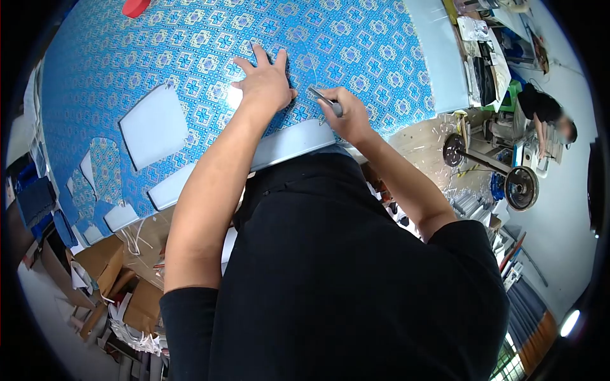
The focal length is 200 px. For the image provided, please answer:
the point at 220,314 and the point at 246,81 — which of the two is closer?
the point at 220,314

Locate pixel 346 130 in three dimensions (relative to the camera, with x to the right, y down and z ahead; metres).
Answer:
(0.081, -0.114, 0.367)

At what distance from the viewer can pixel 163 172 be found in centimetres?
40.4

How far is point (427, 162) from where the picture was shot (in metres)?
1.54

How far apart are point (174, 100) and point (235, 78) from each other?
15.4 centimetres

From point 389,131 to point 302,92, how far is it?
24.4cm

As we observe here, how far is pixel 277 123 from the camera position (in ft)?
1.34

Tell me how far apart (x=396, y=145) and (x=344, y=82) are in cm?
119.9

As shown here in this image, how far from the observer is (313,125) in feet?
1.38

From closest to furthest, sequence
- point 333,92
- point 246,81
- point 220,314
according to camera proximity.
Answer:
point 220,314, point 246,81, point 333,92

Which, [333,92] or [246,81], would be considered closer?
[246,81]

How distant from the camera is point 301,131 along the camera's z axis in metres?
0.42

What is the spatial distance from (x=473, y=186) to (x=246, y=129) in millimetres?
2653

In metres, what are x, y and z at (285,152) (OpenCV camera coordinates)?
(-0.043, -0.081, 0.435)

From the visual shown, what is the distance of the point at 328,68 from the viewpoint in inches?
14.51

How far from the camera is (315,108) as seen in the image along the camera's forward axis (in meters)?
0.41

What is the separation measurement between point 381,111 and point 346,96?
153 millimetres

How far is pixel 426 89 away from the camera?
0.41 metres

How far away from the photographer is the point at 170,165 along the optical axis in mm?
399

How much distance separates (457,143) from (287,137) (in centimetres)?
184.2

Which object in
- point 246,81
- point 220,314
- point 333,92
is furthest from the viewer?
point 333,92

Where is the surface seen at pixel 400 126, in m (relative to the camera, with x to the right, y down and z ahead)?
(0.252, -0.163, 0.456)
